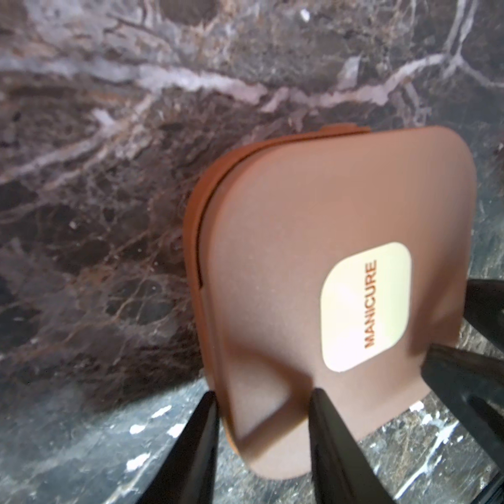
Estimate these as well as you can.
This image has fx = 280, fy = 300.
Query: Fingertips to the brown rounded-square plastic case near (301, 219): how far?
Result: About 6.1 centimeters.
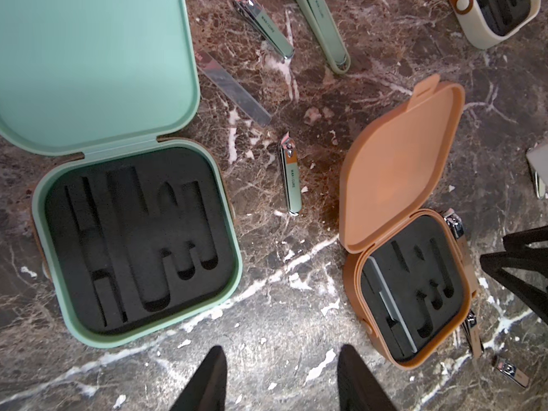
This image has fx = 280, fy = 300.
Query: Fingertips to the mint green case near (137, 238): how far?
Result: About 13.0 centimeters.
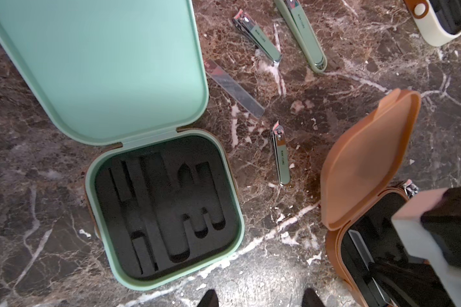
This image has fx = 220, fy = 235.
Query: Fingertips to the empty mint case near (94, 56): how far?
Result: About 16.7 centimeters.
